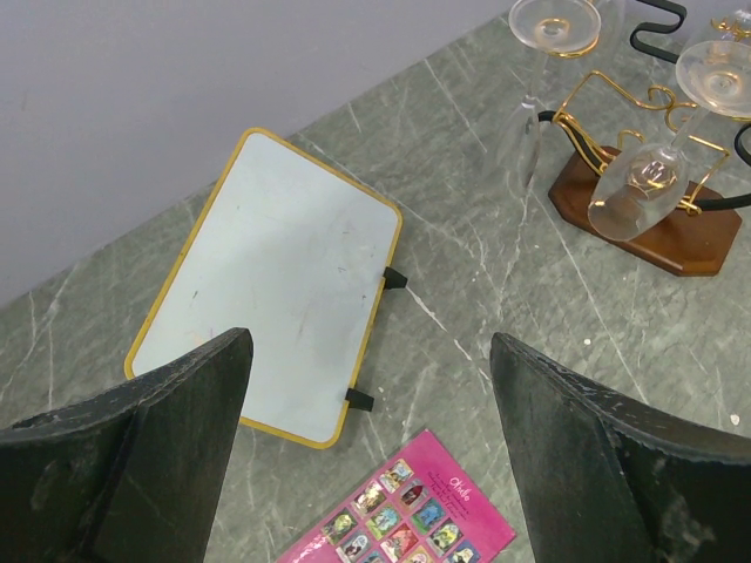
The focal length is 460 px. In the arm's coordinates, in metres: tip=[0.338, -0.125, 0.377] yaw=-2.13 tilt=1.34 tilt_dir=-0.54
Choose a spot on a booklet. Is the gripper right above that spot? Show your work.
Booklet: at (418, 510)
Going straight down, the gripper lands at: (403, 461)
Gap right in the image: about 0.013 m
Gap up in the image: about -0.046 m
Image right, in the arm's axes = (cos(yaw), sin(yaw)) = (cos(-2.13), sin(-2.13)) = (-0.531, -0.848)
Image up, in the arm's axes = (-sin(yaw), cos(yaw)) = (0.848, -0.531)
Move = gap right * image right + gap up * image up = 0.013 * (-0.531, -0.848) + (-0.046) * (0.848, -0.531) = (-0.046, 0.013) m
Target = tip + move = (0.338, -0.125) + (-0.046, 0.013) = (0.292, -0.112) m
Length of the move = sqrt((-0.046)^2 + 0.013^2) = 0.048 m
Lined up (within 0.02 m)? 0.048 >= 0.02, so no
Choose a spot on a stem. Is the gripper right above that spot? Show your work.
Stem: at (689, 128)
Going straight down, the gripper lands at: (403, 461)
Gap right in the image: about 0.230 m
Gap up in the image: about 0.218 m
Image right, in the arm's axes = (cos(yaw), sin(yaw)) = (cos(-2.13), sin(-2.13)) = (-0.531, -0.848)
Image up, in the arm's axes = (-sin(yaw), cos(yaw)) = (0.848, -0.531)
Move = gap right * image right + gap up * image up = 0.230 * (-0.531, -0.848) + 0.218 * (0.848, -0.531) = (0.063, -0.311) m
Target = tip + move = (0.338, -0.125) + (0.063, -0.311) = (0.401, -0.436) m
Length of the move = sqrt(0.063^2 + (-0.311)^2) = 0.317 m
Lined up (within 0.02 m)? 0.317 >= 0.02, so no
